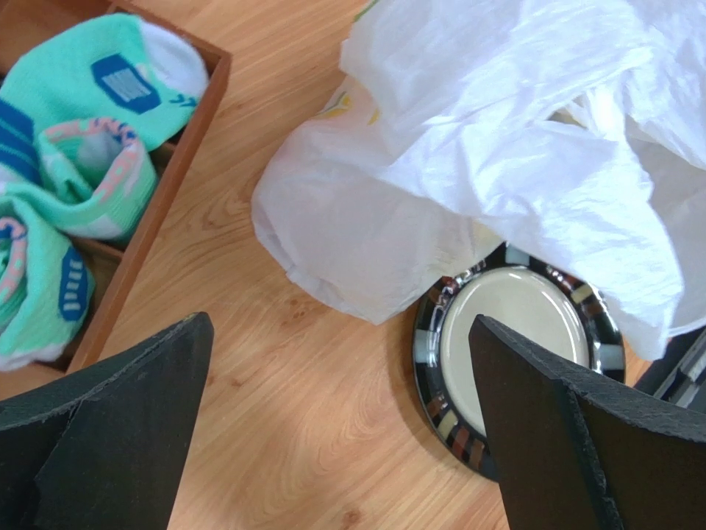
Q: what's the real distance the spot at pixel (404, 380) to the spot at pixel (568, 318)
In metres, please.
A: Approx. 0.178 m.
Q: what's the real distance the spot at pixel (23, 267) to the spot at pixel (15, 291)
In metres, please.
A: Approx. 0.015 m.
Q: what's the real distance the spot at pixel (366, 464) to the spot at pixel (105, 408)
In metres, please.
A: Approx. 0.341 m.
Q: Range to the spot at pixel (568, 318), in metres?
A: Approx. 0.463 m.
Q: i need the depth for the spot at pixel (366, 464)
In metres, please.
A: Approx. 0.388 m.
Q: What distance separates the spot at pixel (609, 415) from the camera, in metres?
A: Approx. 0.073 m.
Q: What's the depth of the spot at pixel (23, 267) in this frame, in metres?
A: Approx. 0.256 m.
